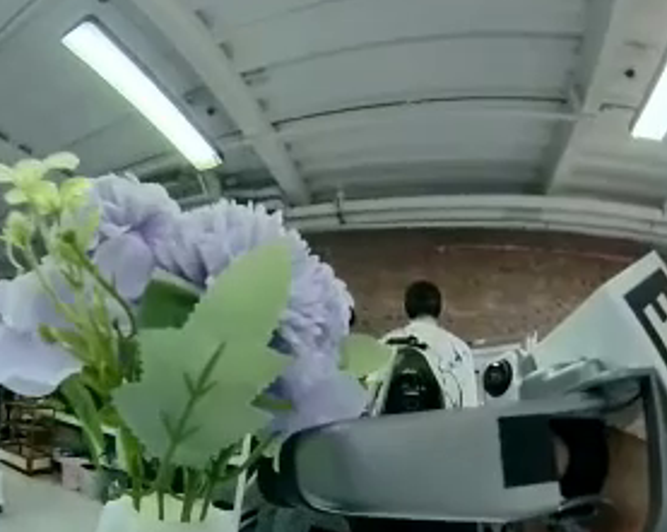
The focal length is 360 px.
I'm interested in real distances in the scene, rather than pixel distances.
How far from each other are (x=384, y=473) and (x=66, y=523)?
100.53 inches

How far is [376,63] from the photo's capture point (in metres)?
2.143

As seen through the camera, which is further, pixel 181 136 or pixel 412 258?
pixel 412 258

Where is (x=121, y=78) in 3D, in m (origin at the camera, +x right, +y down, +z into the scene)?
(-0.918, -0.983, 1.579)

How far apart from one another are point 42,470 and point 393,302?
11.166 ft

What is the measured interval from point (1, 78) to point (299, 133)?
1984 millimetres

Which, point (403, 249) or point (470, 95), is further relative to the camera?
point (403, 249)

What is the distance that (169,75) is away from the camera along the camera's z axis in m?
2.082

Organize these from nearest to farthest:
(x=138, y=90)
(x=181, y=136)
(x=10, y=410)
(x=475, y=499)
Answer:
(x=475, y=499), (x=138, y=90), (x=181, y=136), (x=10, y=410)

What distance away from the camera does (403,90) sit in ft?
7.639

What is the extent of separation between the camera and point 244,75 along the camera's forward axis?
7.155 feet

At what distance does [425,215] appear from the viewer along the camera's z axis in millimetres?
2879

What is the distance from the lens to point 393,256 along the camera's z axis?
3130 millimetres

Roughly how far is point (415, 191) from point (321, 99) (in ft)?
4.050

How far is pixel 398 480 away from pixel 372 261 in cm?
306.1

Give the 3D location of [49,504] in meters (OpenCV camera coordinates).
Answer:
(-1.870, 1.590, 1.587)

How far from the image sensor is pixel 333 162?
299.4 centimetres

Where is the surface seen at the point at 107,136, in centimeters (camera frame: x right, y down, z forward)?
(-160.1, -110.7, 248.3)

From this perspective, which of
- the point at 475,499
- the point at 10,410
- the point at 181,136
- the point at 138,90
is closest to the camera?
the point at 475,499

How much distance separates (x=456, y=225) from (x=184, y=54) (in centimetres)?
206.7

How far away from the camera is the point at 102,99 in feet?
7.033

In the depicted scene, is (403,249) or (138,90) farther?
(403,249)

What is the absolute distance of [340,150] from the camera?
9.372 feet
